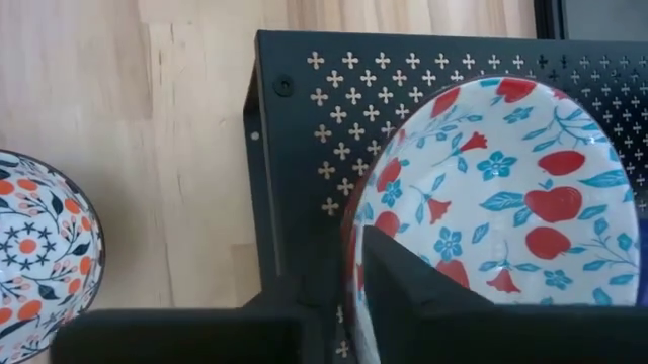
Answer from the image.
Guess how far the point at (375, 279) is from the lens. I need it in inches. Looks like 4 in.
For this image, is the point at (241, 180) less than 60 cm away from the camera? Yep.
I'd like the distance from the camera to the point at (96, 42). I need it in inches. Roughly 9 in from the viewpoint.
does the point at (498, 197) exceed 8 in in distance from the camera Nope.
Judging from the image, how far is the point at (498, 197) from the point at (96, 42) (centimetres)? They're about 28 cm apart.
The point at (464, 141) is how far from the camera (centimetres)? It's roughly 13 cm from the lens.
